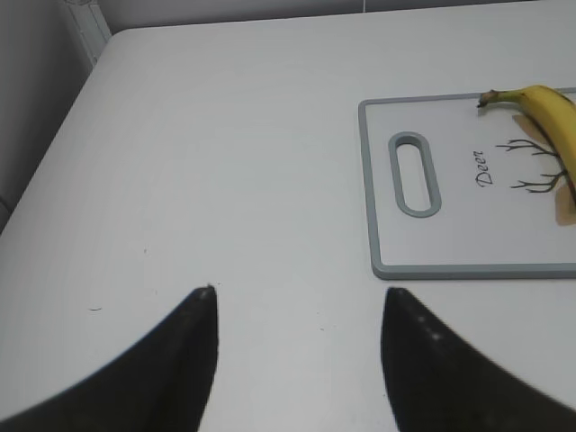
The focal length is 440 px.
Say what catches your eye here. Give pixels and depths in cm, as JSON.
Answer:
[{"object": "board", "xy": [382, 234], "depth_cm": 39.9}]

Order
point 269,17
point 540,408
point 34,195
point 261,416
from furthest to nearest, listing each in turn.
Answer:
point 269,17, point 34,195, point 261,416, point 540,408

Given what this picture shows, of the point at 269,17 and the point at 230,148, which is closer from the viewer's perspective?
the point at 230,148

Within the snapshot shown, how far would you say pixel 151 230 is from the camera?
1.440 feet

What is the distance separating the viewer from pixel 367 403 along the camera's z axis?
0.317m

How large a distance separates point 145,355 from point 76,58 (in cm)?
71.3

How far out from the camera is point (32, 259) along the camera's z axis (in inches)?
17.07

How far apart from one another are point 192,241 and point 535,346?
0.299 m

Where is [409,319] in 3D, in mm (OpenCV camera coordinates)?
(26, 26, 97)

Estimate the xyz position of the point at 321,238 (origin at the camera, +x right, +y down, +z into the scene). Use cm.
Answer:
(2.9, 3.5, 40.9)

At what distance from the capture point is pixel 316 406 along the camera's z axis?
32.0 cm

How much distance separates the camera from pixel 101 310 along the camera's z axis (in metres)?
0.390

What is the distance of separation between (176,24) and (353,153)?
15.83 inches

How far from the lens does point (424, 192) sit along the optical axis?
0.428 m

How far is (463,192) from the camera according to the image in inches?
16.50

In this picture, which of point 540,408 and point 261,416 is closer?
point 540,408

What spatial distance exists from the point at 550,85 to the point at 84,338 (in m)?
0.544

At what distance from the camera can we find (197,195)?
1.513ft
